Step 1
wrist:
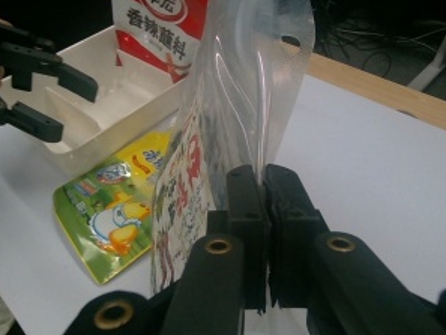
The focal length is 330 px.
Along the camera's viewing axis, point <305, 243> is 7.6 cm out.
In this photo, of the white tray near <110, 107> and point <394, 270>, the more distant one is the white tray near <110, 107>.
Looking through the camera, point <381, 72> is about 162.3 cm away.
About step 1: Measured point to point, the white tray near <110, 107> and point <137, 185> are 18.3 cm apart.
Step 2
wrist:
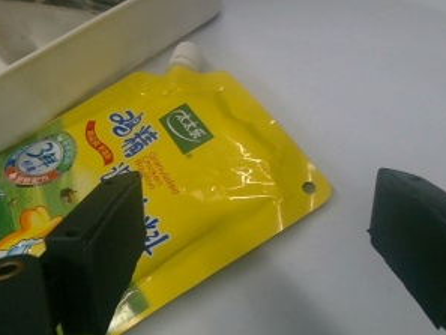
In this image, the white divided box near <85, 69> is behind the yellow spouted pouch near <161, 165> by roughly 3.9 cm.
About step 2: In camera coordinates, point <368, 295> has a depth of 13.9 cm.
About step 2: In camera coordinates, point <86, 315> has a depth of 6.5 cm.
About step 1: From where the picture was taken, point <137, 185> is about 39.0 cm away.
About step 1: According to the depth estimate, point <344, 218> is 35.9 cm from the camera.
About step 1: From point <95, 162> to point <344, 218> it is 30.8 cm.
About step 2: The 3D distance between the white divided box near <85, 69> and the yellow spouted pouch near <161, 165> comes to 9.2 cm.
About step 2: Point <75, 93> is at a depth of 21.6 cm.
